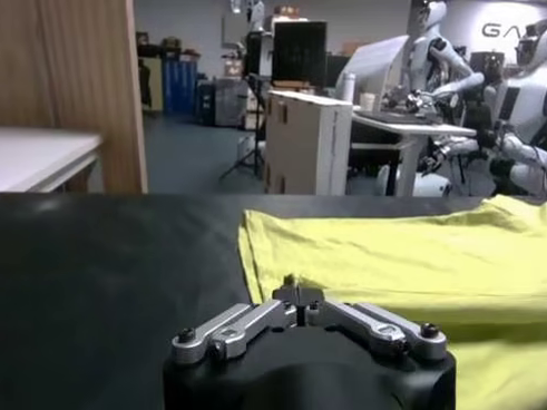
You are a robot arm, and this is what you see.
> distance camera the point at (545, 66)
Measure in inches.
It's about 70.4 inches away.
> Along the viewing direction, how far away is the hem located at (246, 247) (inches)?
The camera is 15.6 inches from the hem located at (246, 247).
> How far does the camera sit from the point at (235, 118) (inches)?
That's 229.8 inches.
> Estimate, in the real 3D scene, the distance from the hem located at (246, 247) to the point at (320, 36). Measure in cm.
191.6 centimetres
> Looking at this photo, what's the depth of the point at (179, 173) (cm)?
Around 349.6 centimetres.
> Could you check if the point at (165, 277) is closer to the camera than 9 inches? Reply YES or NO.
NO
